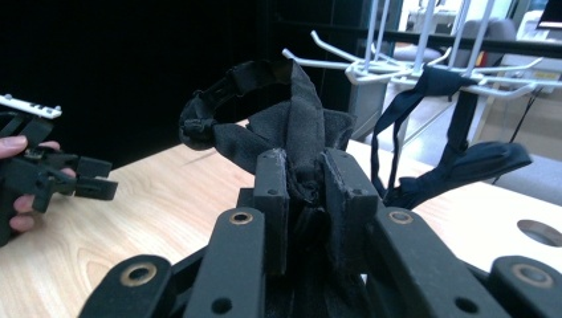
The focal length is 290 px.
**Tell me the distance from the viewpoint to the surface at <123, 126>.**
1105 mm

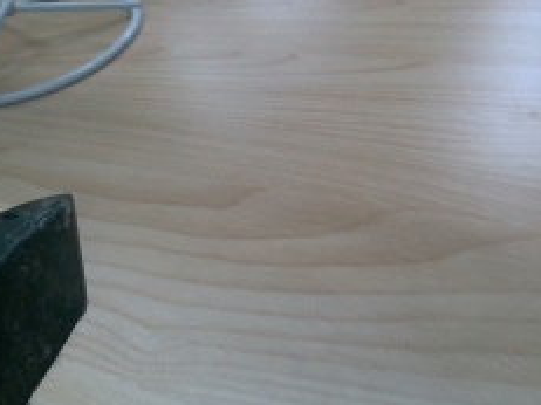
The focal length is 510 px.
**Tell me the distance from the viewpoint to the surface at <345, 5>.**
296 mm

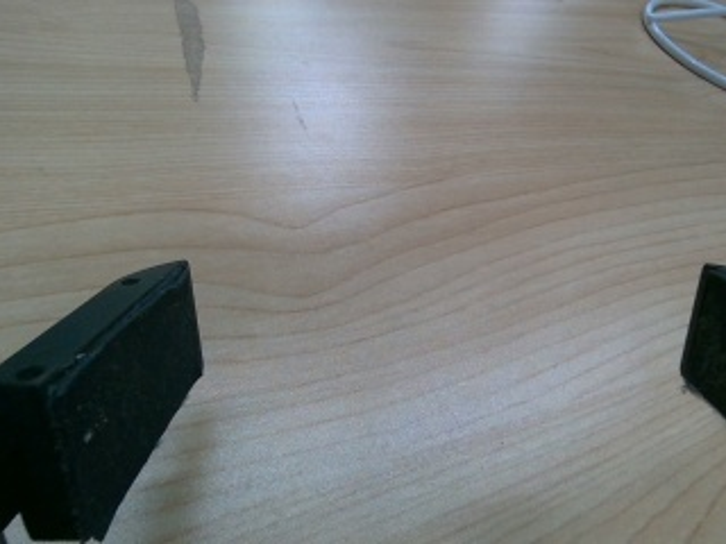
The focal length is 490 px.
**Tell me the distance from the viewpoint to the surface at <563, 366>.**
132 mm

